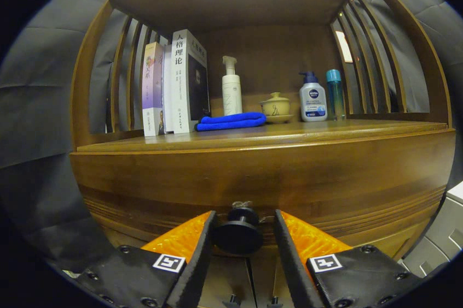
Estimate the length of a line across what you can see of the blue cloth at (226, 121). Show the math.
Real span ≈ 13.3 cm
Edges: (197, 124), (265, 118)
Apparent span = sqrt((265 - 197)^2 + (124 - 118)^2) = 68 px
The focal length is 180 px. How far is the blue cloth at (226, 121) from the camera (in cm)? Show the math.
Distance from the camera = focal length * real span / apparent span = 180 * 13.3 / 68 = 35.2 cm
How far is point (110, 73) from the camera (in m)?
0.66
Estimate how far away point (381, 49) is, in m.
0.24
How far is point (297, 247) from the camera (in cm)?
8.8
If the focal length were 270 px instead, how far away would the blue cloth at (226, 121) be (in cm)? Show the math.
Distance from the camera = focal length * real span / apparent span = 270 * 13.3 / 68 = 52.8 cm
